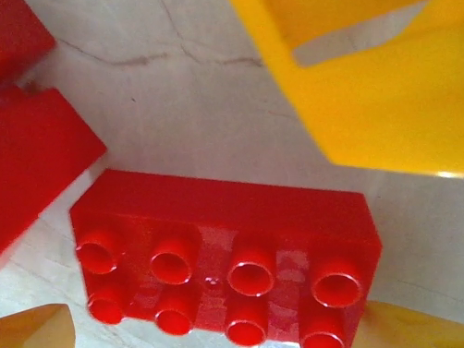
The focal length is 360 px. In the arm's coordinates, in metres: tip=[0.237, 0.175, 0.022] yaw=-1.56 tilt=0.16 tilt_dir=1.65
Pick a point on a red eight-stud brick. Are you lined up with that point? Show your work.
Red eight-stud brick: at (223, 271)
Going straight down, the gripper lands at: (210, 321)
Offset right in the image ~ 0.004 m
Offset up in the image ~ 0.022 m
Image right, in the arm's axes = (cos(yaw), sin(yaw)) = (cos(-1.56), sin(-1.56)) = (0.011, -1.000)
Image up, in the arm's axes = (-sin(yaw), cos(yaw)) = (1.000, 0.011)
Move = offset right * image right + offset up * image up = 0.004 * (0.011, -1.000) + 0.022 * (1.000, 0.011) = (0.022, -0.004) m
Target = tip + move = (0.237, 0.175) + (0.022, -0.004) = (0.259, 0.171) m
Length of the move = sqrt(0.022**2 + (-0.004)**2) = 0.022 m
Lined up (within 0.02 m)? 0.022 >= 0.02, so no
